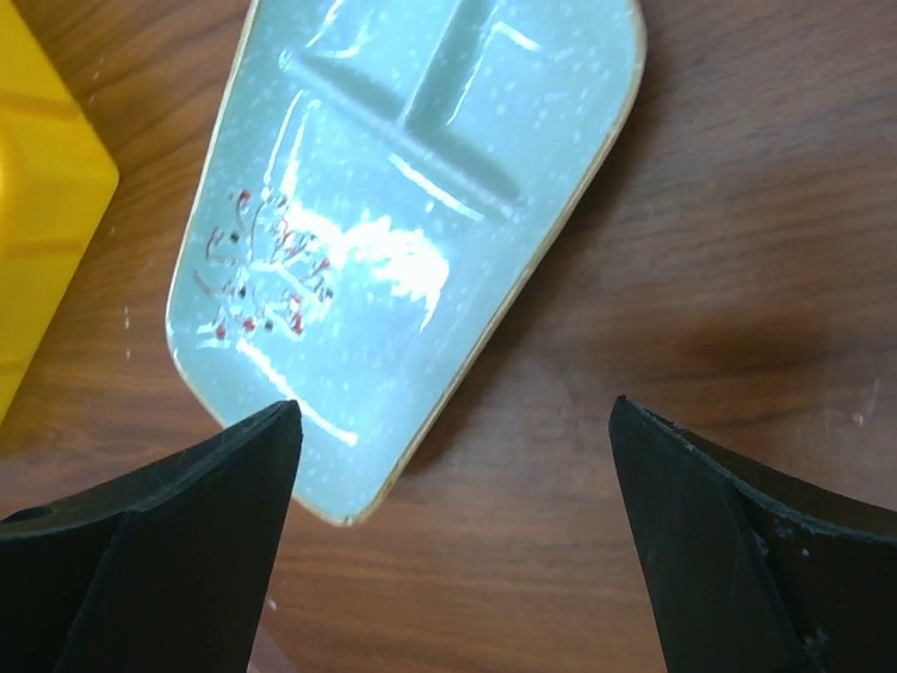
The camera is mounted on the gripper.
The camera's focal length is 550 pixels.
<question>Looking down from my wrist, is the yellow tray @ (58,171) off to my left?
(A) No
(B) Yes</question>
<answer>B</answer>
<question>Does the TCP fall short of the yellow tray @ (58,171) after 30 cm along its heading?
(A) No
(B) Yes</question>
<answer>A</answer>
